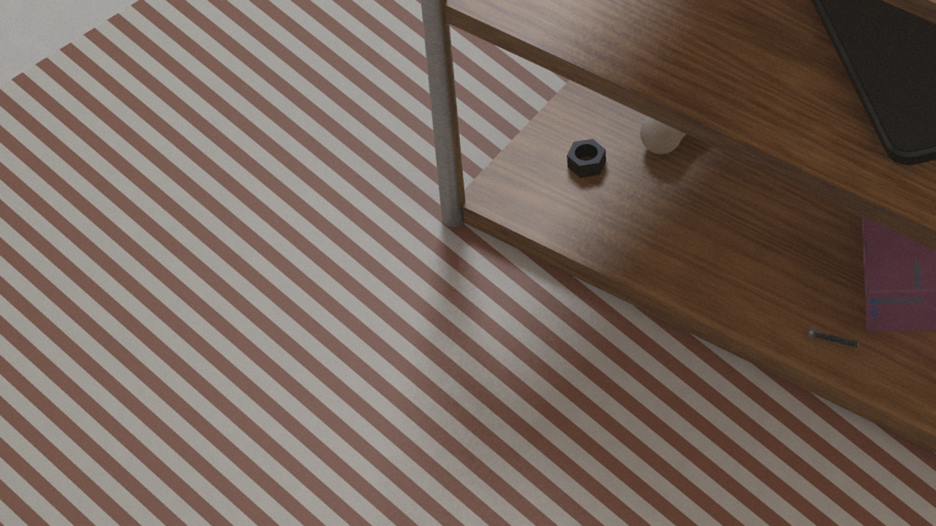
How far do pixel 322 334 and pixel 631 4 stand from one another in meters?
0.215

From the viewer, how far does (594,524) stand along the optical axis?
187.0cm

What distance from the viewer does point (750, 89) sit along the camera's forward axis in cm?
184.3

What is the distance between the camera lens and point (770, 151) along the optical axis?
181.7 cm

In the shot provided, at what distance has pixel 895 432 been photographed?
1892 millimetres

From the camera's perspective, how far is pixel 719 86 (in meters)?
1.846

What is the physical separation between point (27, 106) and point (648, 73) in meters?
0.363

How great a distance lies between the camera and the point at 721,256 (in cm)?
195.6

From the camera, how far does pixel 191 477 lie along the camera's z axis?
74.90 inches

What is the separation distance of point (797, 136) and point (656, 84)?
0.226 ft

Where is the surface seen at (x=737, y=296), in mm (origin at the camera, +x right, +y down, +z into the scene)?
(123, 15, 1939)

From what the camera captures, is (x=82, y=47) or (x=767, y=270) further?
(x=82, y=47)

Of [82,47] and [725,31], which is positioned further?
[82,47]

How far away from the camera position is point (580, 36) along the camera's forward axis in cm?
187.2

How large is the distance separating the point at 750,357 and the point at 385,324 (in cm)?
17.0

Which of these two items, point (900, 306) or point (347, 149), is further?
point (347, 149)

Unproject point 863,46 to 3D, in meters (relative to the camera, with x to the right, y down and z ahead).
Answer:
(0.172, -0.094, 1.845)
